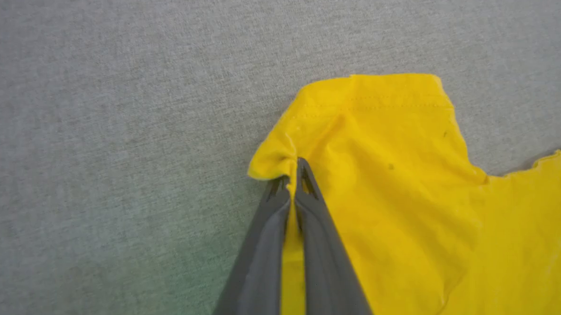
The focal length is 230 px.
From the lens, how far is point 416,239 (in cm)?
11.4

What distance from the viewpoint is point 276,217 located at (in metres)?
0.07

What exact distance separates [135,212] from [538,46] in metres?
0.26

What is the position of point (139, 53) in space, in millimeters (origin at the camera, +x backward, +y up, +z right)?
(-110, 51, -69)

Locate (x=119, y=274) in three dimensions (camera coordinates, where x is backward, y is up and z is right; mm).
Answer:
(-97, -49, -68)

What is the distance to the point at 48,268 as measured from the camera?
9.5 centimetres

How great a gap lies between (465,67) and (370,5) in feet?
0.22

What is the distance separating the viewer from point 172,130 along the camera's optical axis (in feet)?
0.35

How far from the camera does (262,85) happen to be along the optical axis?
114 millimetres

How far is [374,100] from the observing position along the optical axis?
0.405 feet

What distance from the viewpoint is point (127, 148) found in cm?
10.4

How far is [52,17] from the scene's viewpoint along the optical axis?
110 millimetres

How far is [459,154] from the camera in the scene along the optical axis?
0.12 metres

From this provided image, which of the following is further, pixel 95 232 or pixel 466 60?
pixel 466 60

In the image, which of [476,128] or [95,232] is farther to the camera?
[476,128]

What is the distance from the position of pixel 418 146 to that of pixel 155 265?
0.14 m

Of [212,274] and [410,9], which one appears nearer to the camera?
[212,274]

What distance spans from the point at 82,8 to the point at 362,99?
0.500 ft

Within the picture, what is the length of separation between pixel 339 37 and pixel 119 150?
0.401 ft

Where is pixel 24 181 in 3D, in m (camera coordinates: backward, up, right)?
(-0.098, -0.011, -0.112)

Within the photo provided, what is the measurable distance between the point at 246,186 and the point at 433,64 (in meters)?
0.12
